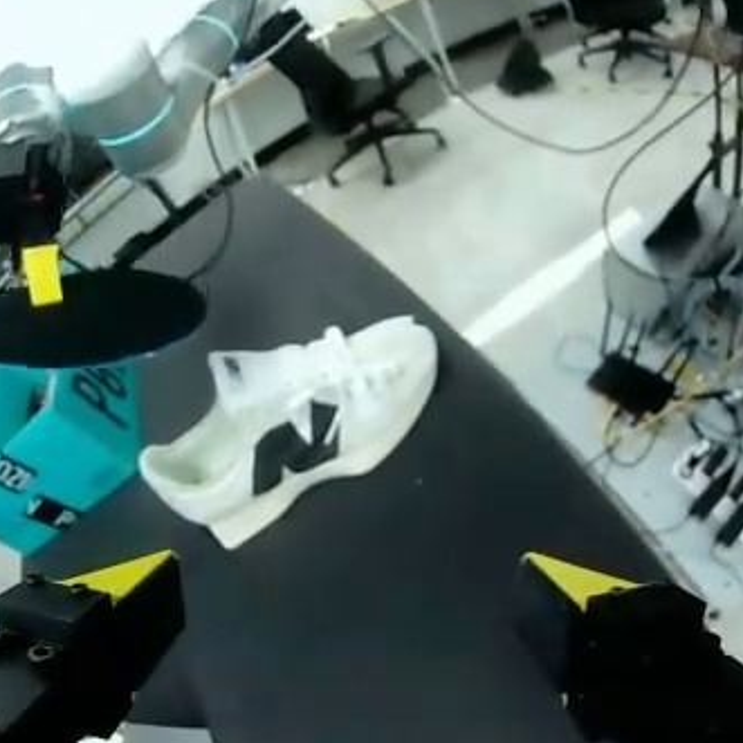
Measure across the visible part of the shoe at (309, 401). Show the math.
Physical size ≈ 28.7 cm
Edge pixels: (153, 490), (433, 332)
Size in pixels = √((433 − 153)² + (490 − 332)²) = 322 px
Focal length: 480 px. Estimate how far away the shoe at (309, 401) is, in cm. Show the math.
Distance from the camera = focal length × physical size / size in pixels = 480 × 28.7 / 322 = 42.8 cm
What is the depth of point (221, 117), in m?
2.808
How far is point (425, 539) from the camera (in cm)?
36.4
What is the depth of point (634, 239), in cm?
95.2
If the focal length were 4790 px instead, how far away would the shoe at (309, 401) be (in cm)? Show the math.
Distance from the camera = focal length × physical size / size in pixels = 4790 × 28.7 / 322 = 426.9 cm
